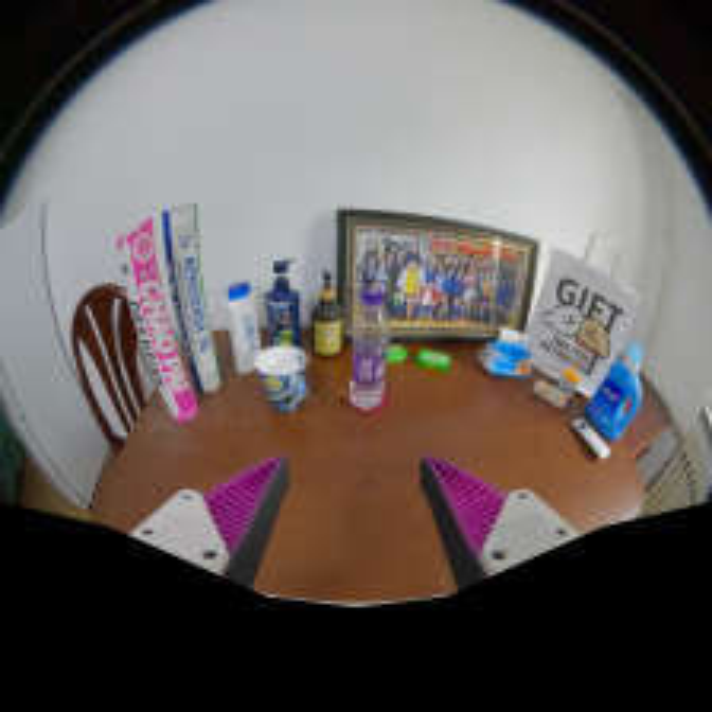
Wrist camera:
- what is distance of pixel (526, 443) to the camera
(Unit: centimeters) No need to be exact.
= 47
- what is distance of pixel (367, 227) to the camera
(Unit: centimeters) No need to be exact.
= 62
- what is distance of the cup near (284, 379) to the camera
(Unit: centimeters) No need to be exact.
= 46
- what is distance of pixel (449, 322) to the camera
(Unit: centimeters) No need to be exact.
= 76
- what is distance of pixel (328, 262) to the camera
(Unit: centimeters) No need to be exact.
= 71
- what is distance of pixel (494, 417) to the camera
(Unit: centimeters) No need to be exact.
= 53
